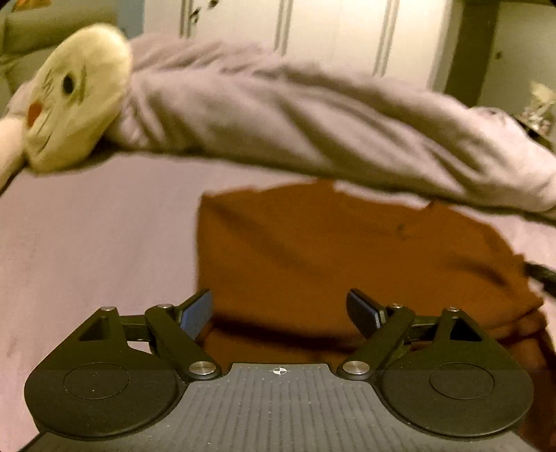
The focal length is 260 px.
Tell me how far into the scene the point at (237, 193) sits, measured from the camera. Around 32.1 cm.
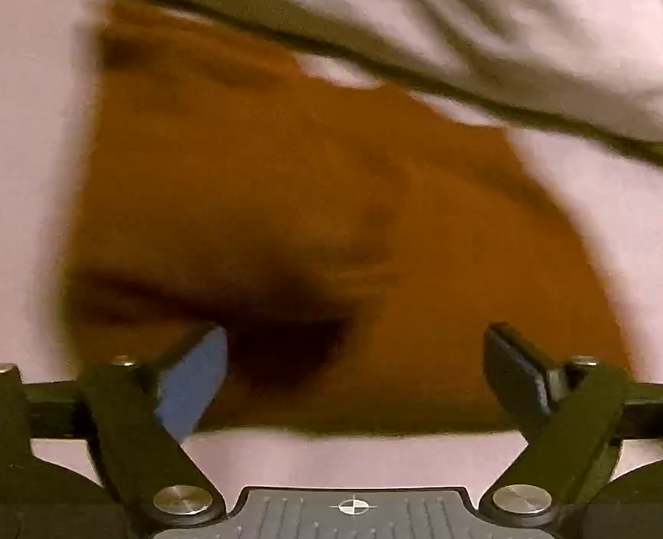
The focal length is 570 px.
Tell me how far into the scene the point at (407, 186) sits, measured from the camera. Around 36.2 cm.
